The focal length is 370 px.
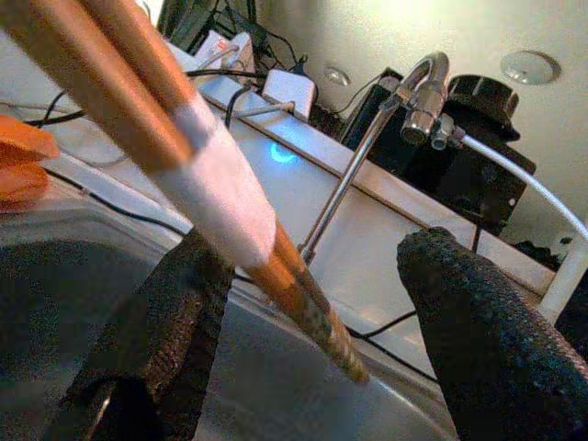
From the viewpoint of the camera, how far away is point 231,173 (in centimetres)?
6.4

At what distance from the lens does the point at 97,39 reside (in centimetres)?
4.6

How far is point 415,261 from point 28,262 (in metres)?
0.33

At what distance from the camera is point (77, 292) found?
36.5cm

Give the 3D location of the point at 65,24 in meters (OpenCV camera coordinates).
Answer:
(-0.027, -0.023, 0.044)

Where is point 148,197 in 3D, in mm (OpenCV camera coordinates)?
(-200, -23, 509)

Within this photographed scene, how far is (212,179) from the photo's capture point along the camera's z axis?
6.0 cm

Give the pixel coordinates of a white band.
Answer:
(220,197)

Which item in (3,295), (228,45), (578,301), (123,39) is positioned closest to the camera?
(123,39)

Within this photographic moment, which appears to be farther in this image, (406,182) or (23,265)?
(406,182)

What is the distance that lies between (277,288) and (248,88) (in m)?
0.44

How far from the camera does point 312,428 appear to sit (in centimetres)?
43.1

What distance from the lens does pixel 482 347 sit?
64 mm

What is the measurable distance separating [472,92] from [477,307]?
0.69m

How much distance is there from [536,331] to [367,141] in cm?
42.2

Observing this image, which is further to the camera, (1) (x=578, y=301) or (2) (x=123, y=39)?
(1) (x=578, y=301)

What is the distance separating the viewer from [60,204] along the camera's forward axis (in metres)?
0.41

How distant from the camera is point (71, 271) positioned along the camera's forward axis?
353 millimetres
